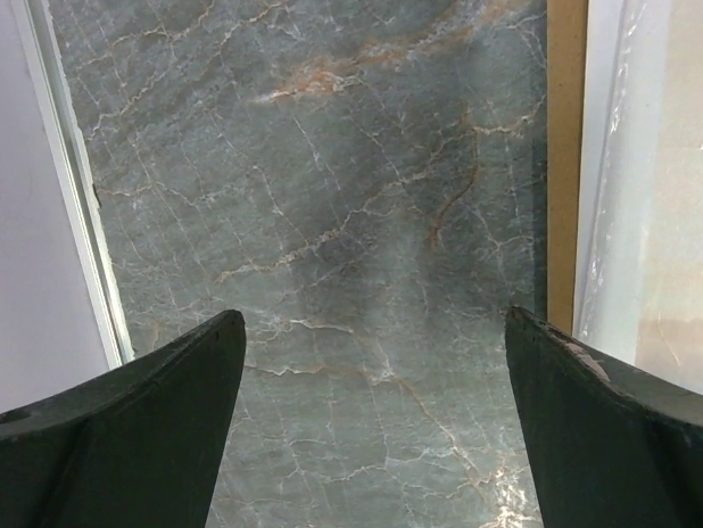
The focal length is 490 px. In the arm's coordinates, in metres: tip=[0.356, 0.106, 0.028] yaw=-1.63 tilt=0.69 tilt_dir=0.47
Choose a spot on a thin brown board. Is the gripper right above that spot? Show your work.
Thin brown board: at (571, 14)
Going straight down, the gripper lands at: (393, 301)
Offset right in the picture ≈ 0.048 m
Offset up in the picture ≈ 0.084 m
Picture right, in the arm's axes = (cos(yaw), sin(yaw)) = (cos(-1.63), sin(-1.63)) = (-0.059, -0.998)
Picture up, in the arm's axes = (-sin(yaw), cos(yaw)) = (0.998, -0.059)
Move = offset right × picture right + offset up × picture up = 0.048 × (-0.059, -0.998) + 0.084 × (0.998, -0.059) = (0.081, -0.053) m
Target = tip + move = (0.356, 0.106) + (0.081, -0.053) = (0.437, 0.053) m
Distance to move = √(0.081² + (-0.053)²) = 0.097 m
Lined up (within 0.02 m)? 0.097 ≥ 0.02, so no
